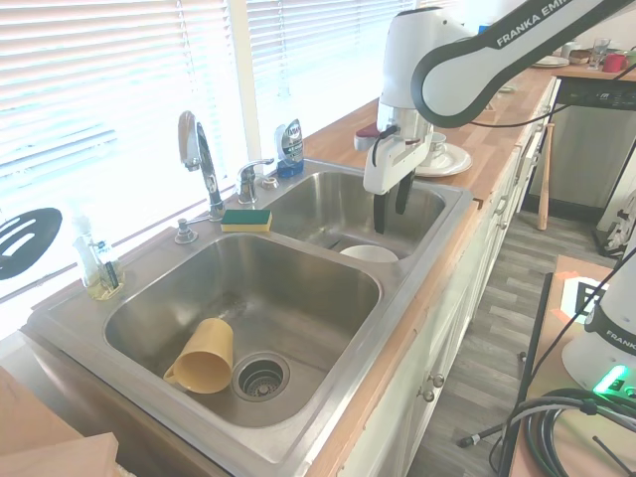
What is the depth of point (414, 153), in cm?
69.3
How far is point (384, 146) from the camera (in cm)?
60.2
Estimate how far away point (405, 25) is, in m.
0.55
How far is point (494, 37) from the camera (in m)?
0.44
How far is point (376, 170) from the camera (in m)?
0.61
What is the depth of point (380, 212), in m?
0.69
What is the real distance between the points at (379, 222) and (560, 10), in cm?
39.0
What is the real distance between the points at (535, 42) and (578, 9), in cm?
4.6
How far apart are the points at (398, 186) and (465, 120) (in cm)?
26.3
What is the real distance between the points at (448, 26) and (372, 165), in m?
0.22
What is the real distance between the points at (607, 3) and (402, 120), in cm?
27.1
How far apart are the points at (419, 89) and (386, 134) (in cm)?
11.0
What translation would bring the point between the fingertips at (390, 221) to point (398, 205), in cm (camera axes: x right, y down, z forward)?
2.1, -3.2, 2.0
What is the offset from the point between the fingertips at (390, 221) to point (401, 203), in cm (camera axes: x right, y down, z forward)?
2.6, -3.6, 1.5
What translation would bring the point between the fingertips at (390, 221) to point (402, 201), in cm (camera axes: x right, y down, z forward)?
2.7, -3.9, 1.1
